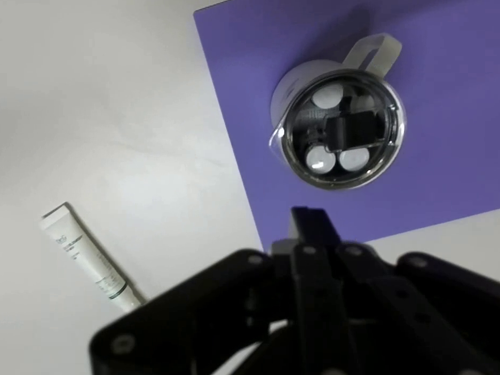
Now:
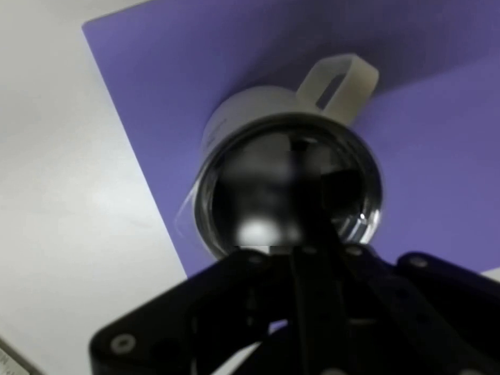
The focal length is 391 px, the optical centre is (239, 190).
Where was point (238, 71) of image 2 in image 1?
[299, 48]
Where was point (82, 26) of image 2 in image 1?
[194, 13]
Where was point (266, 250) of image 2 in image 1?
[323, 164]
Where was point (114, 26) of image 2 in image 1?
[213, 14]
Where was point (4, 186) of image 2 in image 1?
[123, 131]
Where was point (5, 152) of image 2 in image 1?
[127, 105]
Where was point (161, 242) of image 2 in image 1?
[232, 179]
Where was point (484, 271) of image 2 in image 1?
[483, 213]
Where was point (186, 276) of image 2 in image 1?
[249, 207]
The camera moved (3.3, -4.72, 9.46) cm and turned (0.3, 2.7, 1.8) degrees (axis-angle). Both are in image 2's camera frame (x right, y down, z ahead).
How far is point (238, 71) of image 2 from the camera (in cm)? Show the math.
Match in image 1: (299, 48)
Lens distortion: small
Without the rotation = (299, 48) rotated by (-0.3, -2.7, -1.8) degrees = (276, 50)
Shift in x = 276 - 238 = 38 px
Pixels from centre = 276 - 239 = 37 px
Depth = (focal length * move right - pixels from centre * move ahead) / shift = (391 * 3.3 - 37 * 9.46) / 38 = (1290.3 - 350.02) / 38 = 940.28 / 38 = 24.7 cm
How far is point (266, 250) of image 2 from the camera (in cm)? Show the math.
Match in image 1: (323, 164)
Lens distortion: small
Without the rotation = (323, 164) rotated by (-0.3, -2.7, -1.8) degrees = (303, 164)
Shift in y = 164 - 250 = -86 px
Pixels from centre = 164 - 190 = -26 px
Depth = (focal length * move down - pixels from centre * move ahead) / shift = (391 * (-4.72) - (-26) * 9.46) / (-86) = (-1845.52 - (-245.96)) / (-86) = -1599.56 / (-86) = 18.6 cm
